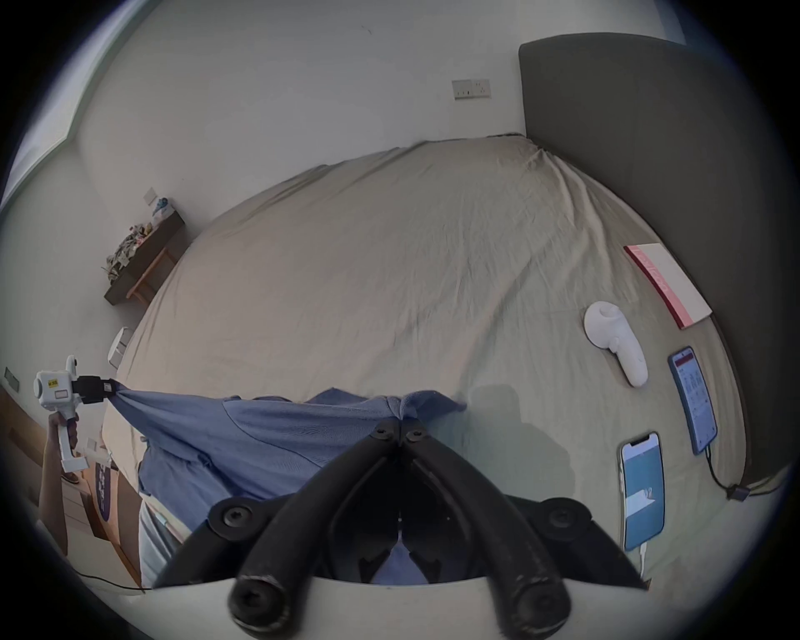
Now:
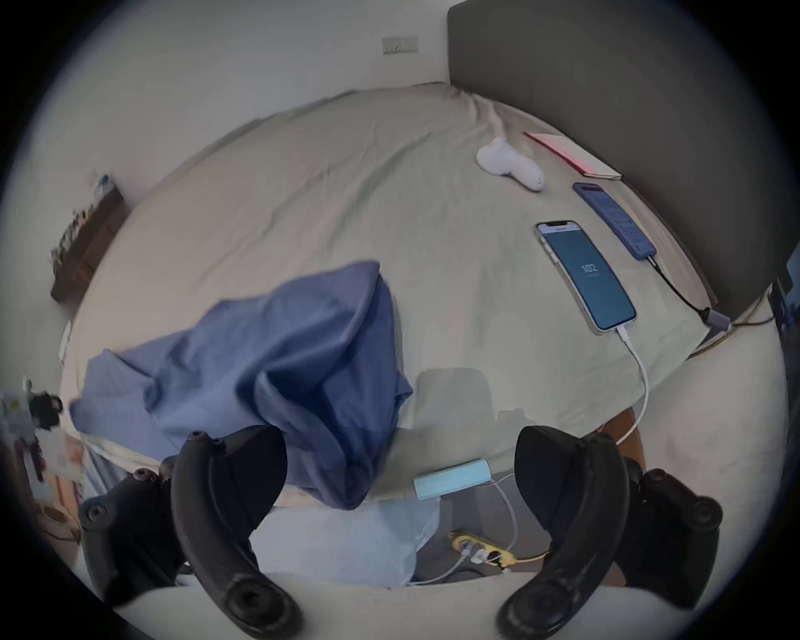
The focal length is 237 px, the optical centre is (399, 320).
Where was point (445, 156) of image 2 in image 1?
[550, 313]
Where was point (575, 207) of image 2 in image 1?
[663, 400]
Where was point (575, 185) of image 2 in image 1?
[671, 357]
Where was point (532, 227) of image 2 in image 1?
[618, 447]
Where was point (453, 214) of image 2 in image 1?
[551, 437]
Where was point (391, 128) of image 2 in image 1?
[483, 237]
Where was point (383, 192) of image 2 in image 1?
[484, 389]
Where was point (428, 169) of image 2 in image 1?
[533, 345]
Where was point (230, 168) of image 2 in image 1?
[297, 251]
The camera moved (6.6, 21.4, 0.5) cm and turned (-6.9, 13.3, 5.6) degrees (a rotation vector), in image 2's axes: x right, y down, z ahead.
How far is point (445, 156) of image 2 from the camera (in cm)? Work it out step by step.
In image 1: (550, 313)
Lens distortion: too large to triangulate
Depth by eye ~ 33.9 cm
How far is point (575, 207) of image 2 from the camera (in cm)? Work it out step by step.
In image 1: (663, 400)
Lens distortion: too large to triangulate
Depth by eye ~ 26.0 cm
